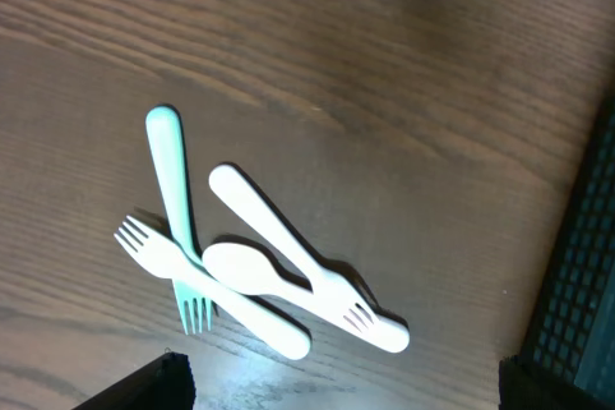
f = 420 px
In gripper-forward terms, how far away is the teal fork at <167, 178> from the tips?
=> 20.8 centimeters or so.
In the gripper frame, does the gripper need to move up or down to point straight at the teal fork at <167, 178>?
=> In gripper coordinates, pointing straight at the teal fork at <167, 178> requires the gripper to move down.
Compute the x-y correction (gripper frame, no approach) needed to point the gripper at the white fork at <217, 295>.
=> The alignment correction needed for the white fork at <217, 295> in gripper coordinates is 8.8 centimeters left and 10.0 centimeters down.
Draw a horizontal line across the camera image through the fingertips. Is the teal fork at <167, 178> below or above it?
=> The teal fork at <167, 178> appears above the fingertips in the camera image.
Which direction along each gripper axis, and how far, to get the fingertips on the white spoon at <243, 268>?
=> It's 6.9 centimeters left, 8.2 centimeters down and 18.1 centimeters forward.
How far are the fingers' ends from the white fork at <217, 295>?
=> The white fork at <217, 295> is 21.9 centimeters away.
